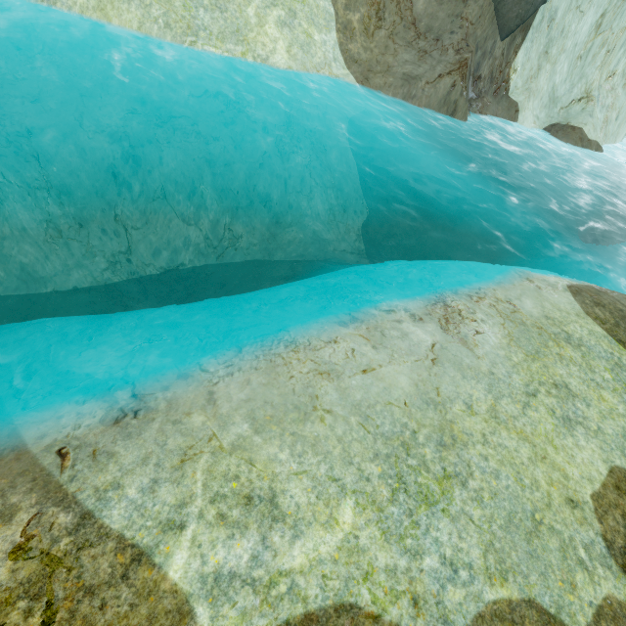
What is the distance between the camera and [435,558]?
3705mm

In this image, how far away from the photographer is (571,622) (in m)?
3.70

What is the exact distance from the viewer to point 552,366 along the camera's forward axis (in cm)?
629

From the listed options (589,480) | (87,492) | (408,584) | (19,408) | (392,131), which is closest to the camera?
(87,492)

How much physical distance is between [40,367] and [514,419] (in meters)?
7.65

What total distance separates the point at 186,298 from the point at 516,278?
12.0m

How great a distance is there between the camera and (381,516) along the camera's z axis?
3.81m

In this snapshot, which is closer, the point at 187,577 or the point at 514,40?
the point at 187,577

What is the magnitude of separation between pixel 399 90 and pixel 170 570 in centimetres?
1895

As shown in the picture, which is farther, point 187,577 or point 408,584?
point 408,584

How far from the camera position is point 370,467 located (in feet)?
13.6

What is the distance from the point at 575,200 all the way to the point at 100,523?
28021 mm

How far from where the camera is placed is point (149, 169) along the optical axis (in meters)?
11.9

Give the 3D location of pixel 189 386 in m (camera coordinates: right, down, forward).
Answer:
(-1.76, 1.05, 4.45)

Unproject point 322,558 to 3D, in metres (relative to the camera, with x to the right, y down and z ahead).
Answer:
(0.10, 2.65, 3.38)

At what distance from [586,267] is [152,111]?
19.8 meters

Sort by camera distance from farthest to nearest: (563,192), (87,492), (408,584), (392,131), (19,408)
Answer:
(563,192) > (392,131) > (19,408) > (408,584) > (87,492)

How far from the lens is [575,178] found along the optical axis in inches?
786

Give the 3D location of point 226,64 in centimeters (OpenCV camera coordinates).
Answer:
(-352, -1013, 1274)

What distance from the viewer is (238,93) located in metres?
12.9

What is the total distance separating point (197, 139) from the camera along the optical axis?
40.4ft

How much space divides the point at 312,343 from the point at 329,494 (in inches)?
91.6

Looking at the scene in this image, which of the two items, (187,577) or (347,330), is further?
(347,330)
